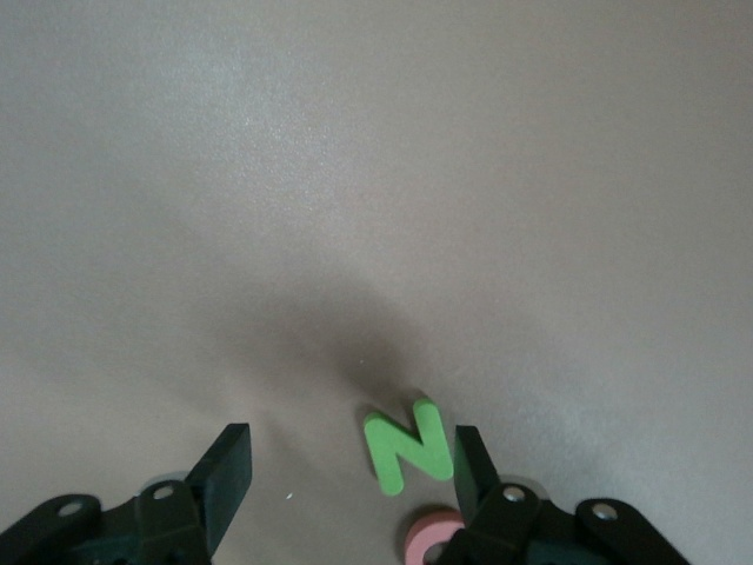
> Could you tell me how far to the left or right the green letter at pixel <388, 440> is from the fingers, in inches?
Right by 0.5 inches
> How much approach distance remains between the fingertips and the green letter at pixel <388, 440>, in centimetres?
1.4 centimetres
